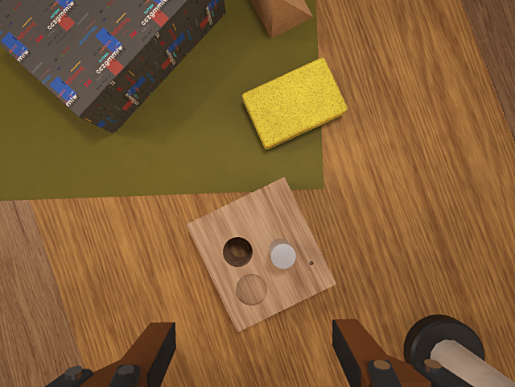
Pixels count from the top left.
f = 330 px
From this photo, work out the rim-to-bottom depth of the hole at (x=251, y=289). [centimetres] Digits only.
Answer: 0.7
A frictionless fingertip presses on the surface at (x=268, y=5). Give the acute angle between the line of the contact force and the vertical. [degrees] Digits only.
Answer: 90
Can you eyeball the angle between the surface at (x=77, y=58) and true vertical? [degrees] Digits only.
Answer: 90
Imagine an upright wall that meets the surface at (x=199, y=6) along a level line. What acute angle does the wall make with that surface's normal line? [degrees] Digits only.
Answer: 90
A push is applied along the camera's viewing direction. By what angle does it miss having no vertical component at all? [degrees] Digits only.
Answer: 88
